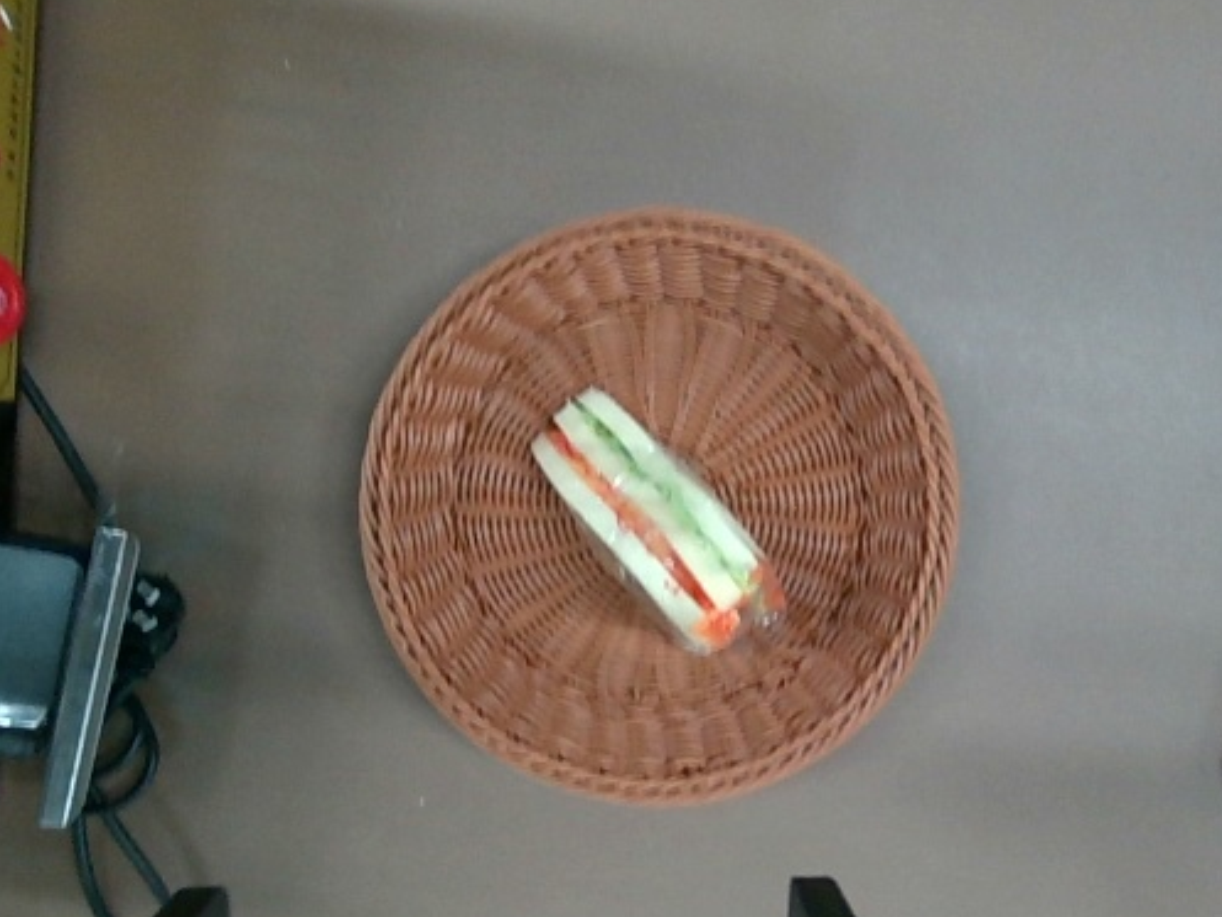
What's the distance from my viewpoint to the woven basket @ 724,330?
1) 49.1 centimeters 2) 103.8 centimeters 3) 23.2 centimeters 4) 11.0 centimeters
1
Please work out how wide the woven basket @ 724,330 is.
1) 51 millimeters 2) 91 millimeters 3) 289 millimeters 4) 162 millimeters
3
